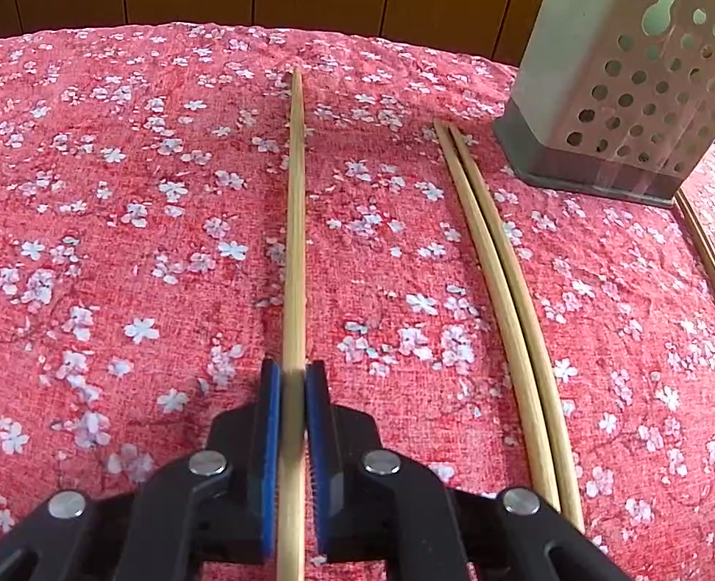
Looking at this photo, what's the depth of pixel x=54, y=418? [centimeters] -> It's about 10.7cm away.
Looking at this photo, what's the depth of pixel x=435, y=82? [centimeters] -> It's about 26.4cm away.
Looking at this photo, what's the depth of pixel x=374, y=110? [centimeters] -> It's about 22.9cm away.
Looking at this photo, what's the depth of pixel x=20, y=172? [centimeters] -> It's about 16.0cm away.
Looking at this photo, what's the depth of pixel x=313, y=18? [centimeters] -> It's about 113.7cm away.
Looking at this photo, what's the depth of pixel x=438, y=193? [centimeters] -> It's about 19.8cm away.
